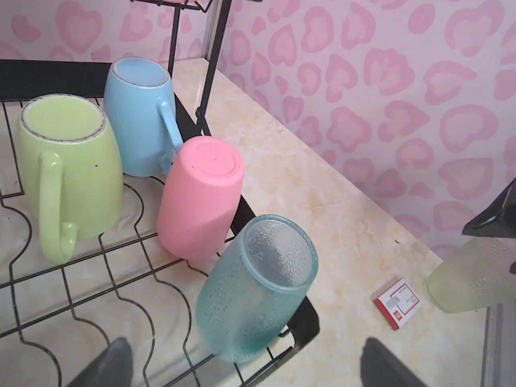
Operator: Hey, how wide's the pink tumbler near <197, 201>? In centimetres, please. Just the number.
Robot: 6.9
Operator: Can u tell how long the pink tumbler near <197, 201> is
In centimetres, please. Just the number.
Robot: 12.2
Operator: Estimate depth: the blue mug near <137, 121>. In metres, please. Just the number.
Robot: 0.280
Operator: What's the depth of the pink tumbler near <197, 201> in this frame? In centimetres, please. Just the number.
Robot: 23.1
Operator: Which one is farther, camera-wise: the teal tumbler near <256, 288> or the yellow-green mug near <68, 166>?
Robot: yellow-green mug
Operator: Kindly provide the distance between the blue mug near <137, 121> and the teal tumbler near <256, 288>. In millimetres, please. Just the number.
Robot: 205
